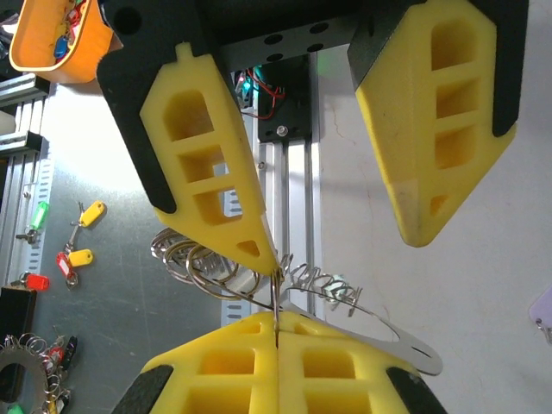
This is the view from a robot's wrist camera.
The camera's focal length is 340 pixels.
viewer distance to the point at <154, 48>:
7.4 cm
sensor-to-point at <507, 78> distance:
7.9 cm
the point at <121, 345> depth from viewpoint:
45.7 cm
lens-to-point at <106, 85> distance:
7.5 cm
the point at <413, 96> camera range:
8.0 cm
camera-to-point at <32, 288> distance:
53.1 cm
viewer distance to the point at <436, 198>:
9.2 cm
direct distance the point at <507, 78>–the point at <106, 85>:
9.2 cm
